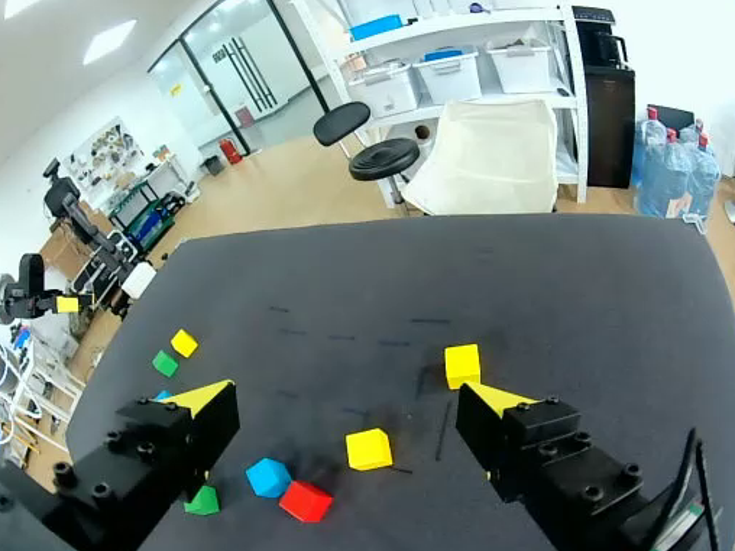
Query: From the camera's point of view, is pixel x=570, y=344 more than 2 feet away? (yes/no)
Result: no
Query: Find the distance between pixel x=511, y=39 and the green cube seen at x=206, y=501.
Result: 6.5 feet
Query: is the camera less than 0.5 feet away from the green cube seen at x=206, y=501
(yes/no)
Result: no
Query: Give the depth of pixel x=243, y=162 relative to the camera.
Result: 13.4 feet
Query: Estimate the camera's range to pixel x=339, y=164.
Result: 8.7 feet
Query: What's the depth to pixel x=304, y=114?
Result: 11.8 feet
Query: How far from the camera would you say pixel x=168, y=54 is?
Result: 9.7 feet
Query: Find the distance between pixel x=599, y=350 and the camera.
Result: 0.7 feet
